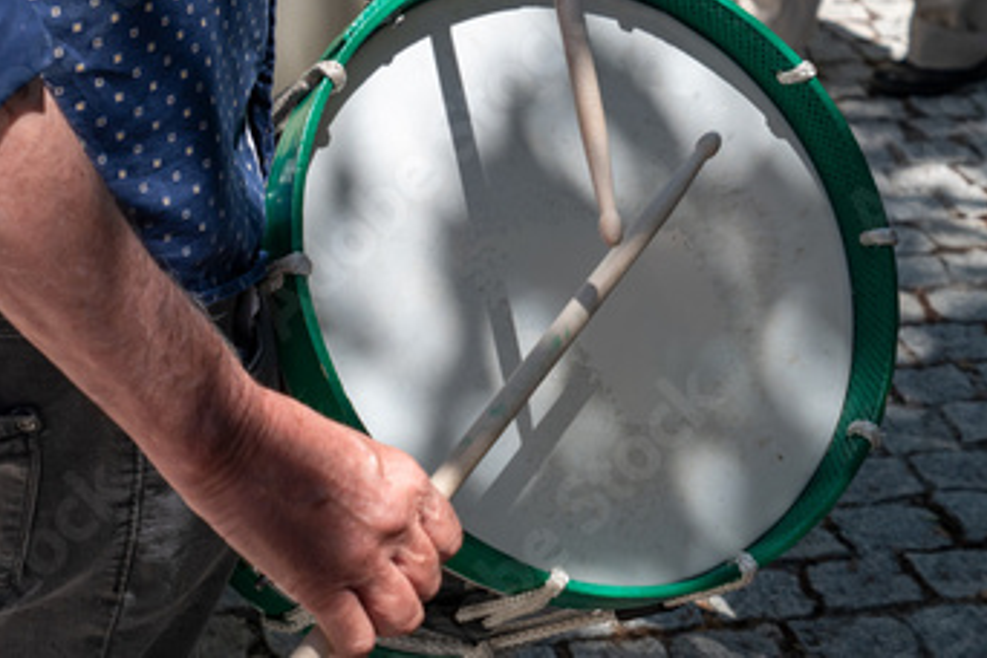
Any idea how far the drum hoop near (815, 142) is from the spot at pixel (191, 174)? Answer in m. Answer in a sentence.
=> The vector from the drum hoop near (815, 142) to the spot at pixel (191, 174) has a length of 0.492m.
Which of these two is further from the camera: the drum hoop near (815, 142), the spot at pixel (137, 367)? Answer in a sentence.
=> Of the pair the drum hoop near (815, 142) and the spot at pixel (137, 367), the one farther out is the drum hoop near (815, 142).
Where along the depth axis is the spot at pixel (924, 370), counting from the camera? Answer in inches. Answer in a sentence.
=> The spot at pixel (924, 370) lies at roughly 92.6in from the camera.
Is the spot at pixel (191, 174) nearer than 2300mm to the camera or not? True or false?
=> True.
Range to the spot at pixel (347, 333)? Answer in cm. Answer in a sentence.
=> From the lens, the spot at pixel (347, 333) is about 152.1cm away.
